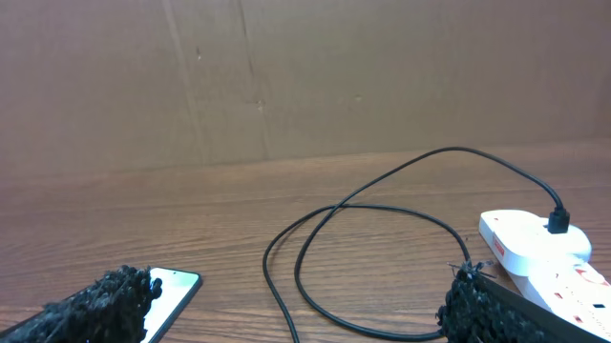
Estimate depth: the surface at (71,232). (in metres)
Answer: The depth is 0.499 metres.
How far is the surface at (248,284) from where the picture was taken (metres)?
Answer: Around 0.350 metres.
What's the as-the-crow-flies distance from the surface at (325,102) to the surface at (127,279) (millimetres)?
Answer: Best guess: 550 millimetres.
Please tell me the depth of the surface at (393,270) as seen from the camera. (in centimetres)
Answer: The depth is 34.2 centimetres.
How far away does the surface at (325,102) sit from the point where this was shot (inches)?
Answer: Around 23.6 inches.
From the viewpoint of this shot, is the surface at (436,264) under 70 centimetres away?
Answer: yes
